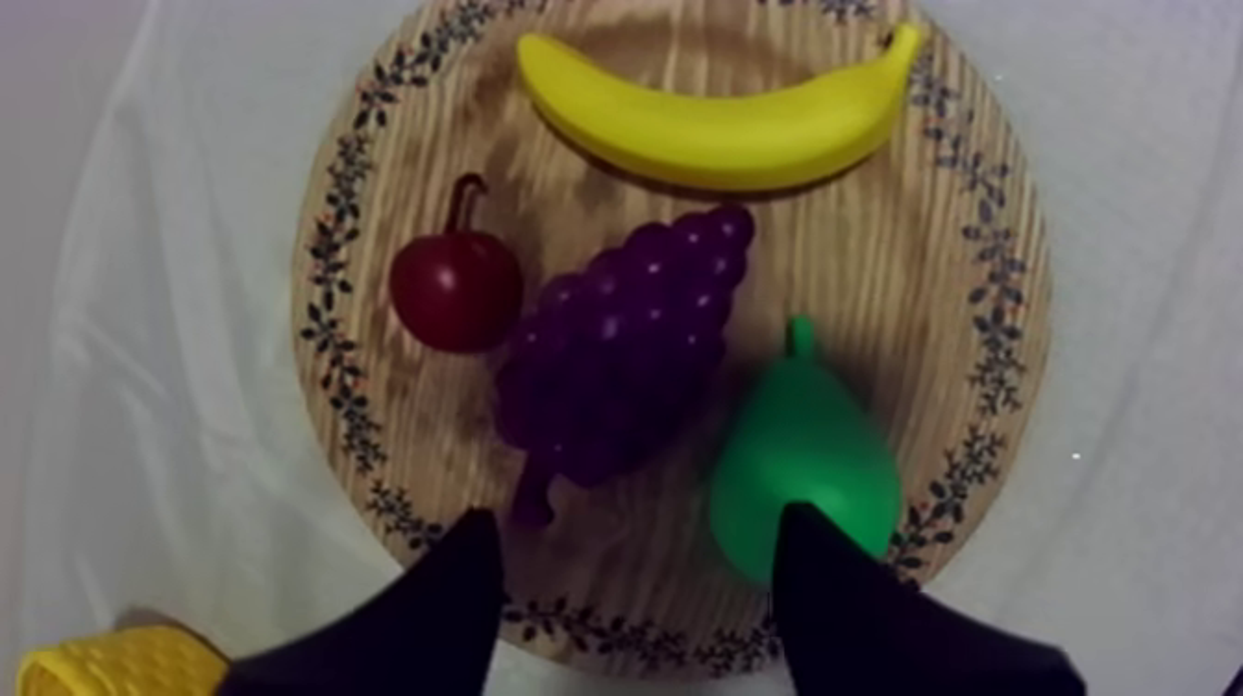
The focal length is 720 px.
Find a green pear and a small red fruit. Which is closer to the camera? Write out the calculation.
Green pear: at (805, 463), depth ≈ 23.1 cm
Small red fruit: at (455, 289), depth ≈ 26.2 cm
Comparison: 23.1 < 26.2
Answer: green pear
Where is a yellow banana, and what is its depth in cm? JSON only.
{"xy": [713, 123], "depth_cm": 25.1}
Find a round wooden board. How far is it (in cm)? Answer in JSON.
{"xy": [933, 241], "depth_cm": 25.8}
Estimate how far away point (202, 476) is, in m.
0.36
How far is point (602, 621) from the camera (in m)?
0.30
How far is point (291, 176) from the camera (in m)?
0.33
